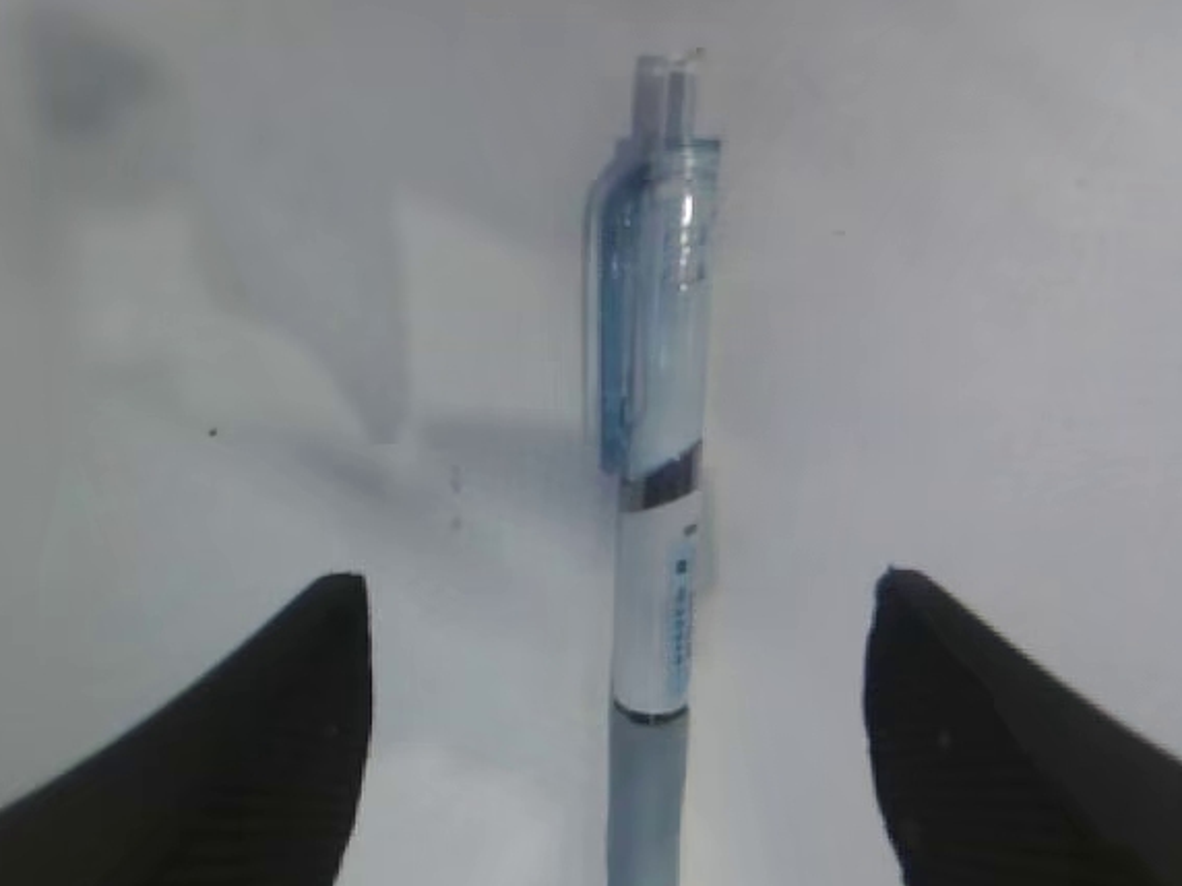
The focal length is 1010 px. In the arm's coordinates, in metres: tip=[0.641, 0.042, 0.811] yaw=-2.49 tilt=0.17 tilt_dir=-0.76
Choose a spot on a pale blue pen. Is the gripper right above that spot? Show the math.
Pale blue pen: pixel (658, 476)
Going straight down, the gripper lands at: (620, 563)
Error right in the picture ≈ 0.005 m
Error up in the picture ≈ 0.014 m
Picture right, in the arm's axes = (cos(yaw), sin(yaw)) = (cos(-2.49), sin(-2.49)) = (-0.795, -0.606)
Picture up, in the arm's axes = (-sin(yaw), cos(yaw)) = (0.606, -0.795)
Move = error right × picture right + error up × picture up = 0.005 × (-0.795, -0.606) + 0.014 × (0.606, -0.795) = (0.005, -0.014) m
New position = tip + move = (0.641, 0.042) + (0.005, -0.014) = (0.646, 0.028) m
Distance to move = √(0.005² + (-0.014)²) = 0.015 m
Lined up (within 0.02 m)? 0.015 < 0.02, so yes
